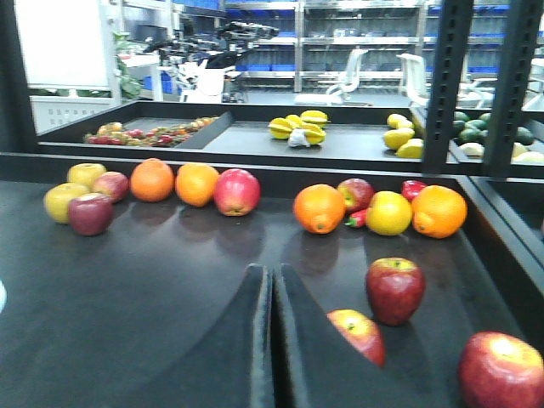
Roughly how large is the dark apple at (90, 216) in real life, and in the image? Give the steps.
True span ~ 7.9 cm
Edges: (90, 193), (90, 235)
Span in the image = 235 - 193 = 42 px
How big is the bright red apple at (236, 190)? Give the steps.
True span ~ 9.5 cm
Edges: (236, 168), (236, 215)
Span in the image = 215 - 168 = 47 px
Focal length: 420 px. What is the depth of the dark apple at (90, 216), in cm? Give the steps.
Distance from the camera = focal length * true span / span in the image = 420 * 7.9 / 42 = 79.0 cm
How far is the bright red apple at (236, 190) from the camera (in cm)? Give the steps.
Distance from the camera = focal length * true span / span in the image = 420 * 9.5 / 47 = 84.9 cm
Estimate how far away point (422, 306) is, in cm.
58.1
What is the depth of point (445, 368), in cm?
47.2
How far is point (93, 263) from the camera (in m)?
0.693
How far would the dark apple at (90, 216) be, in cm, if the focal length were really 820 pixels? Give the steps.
Distance from the camera = focal length * true span / span in the image = 820 * 7.9 / 42 = 154.2 cm
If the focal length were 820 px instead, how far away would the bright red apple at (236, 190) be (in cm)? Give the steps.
Distance from the camera = focal length * true span / span in the image = 820 * 9.5 / 47 = 165.7 cm
